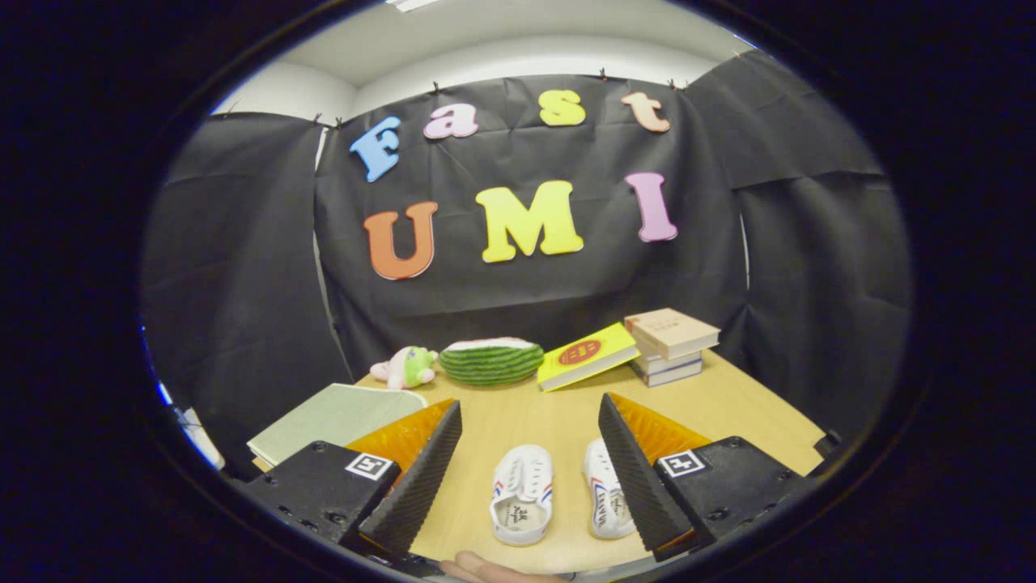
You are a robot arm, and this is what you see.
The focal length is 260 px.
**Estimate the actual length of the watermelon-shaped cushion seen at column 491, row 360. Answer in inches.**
11.4 in

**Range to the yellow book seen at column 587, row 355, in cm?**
65.6 cm

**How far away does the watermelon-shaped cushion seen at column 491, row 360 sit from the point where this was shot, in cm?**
65.6 cm

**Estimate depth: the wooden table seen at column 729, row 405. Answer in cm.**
37.0 cm

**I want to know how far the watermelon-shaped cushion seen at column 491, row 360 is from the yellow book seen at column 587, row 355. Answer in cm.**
25.0 cm

